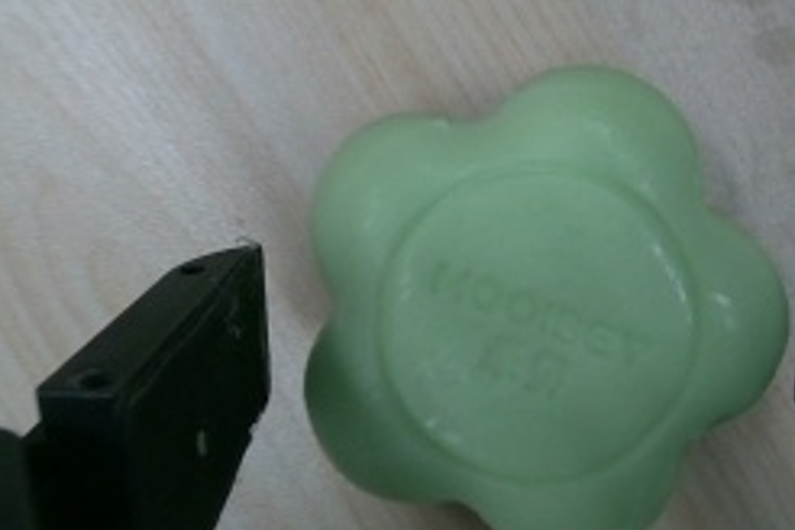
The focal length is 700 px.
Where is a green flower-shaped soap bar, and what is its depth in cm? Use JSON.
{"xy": [557, 328], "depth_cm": 8.4}
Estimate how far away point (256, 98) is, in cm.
11.6
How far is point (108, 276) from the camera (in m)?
0.12
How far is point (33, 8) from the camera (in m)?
0.12
